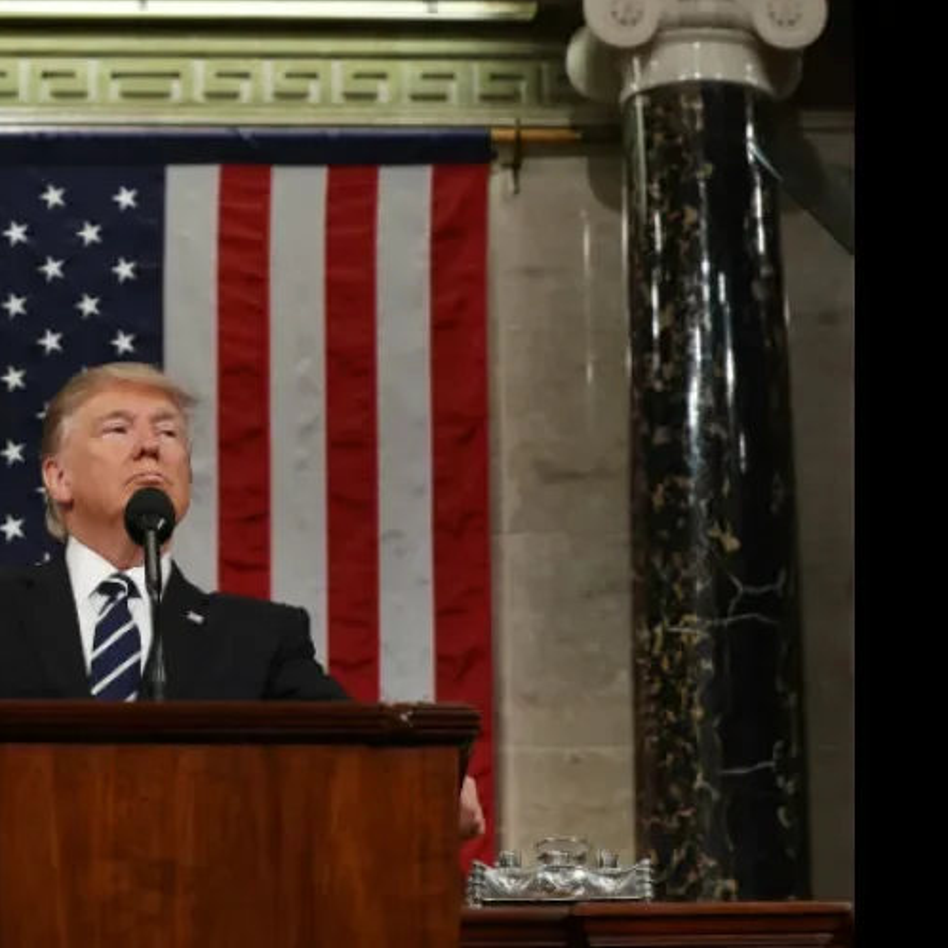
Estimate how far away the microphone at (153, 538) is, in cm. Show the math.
Edges: (150, 486), (150, 699)
True size across the view ~ 35.3 cm
Apparent size = 699 - 486 = 213 px
Focal length ~ 4900 px
Depth = focal length * true size / apparent size = 4900 * 35.3 / 213 = 812.1 cm
